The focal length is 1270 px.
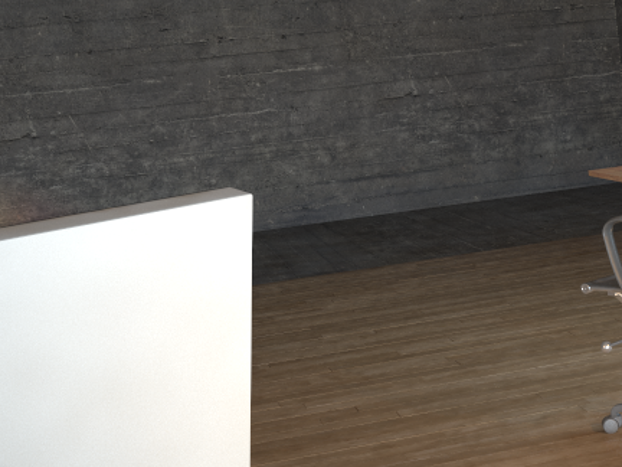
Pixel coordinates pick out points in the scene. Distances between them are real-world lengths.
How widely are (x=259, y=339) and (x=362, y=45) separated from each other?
4.87m

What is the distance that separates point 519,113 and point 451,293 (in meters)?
4.49

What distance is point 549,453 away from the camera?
12.6ft

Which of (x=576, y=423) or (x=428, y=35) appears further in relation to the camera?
(x=428, y=35)

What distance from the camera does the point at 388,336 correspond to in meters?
5.66

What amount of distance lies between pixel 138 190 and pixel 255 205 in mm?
910

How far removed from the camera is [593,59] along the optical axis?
35.0 feet

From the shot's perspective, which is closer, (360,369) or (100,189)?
(360,369)

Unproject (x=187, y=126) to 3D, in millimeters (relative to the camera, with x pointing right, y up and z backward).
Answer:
(-965, 849, -10200)

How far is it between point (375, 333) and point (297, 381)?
741 millimetres

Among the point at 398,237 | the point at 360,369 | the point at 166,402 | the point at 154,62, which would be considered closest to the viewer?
the point at 166,402

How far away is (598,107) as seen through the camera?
10.7 meters

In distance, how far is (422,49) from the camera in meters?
10.4

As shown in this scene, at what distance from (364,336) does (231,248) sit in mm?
4757

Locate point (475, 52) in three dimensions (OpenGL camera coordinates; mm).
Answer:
(1365, 1491, -10495)

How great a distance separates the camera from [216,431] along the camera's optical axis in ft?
3.35

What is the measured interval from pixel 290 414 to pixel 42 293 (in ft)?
12.4

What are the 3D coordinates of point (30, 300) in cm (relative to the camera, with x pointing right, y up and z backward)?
(-18, -4, -90)

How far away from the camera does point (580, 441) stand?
3907 mm

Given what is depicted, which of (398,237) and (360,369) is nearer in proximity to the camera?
(360,369)

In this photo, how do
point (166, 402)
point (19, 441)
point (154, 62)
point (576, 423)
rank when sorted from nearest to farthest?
point (19, 441), point (166, 402), point (576, 423), point (154, 62)

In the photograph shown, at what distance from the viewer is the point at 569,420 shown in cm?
414

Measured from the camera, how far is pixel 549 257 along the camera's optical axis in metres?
7.11
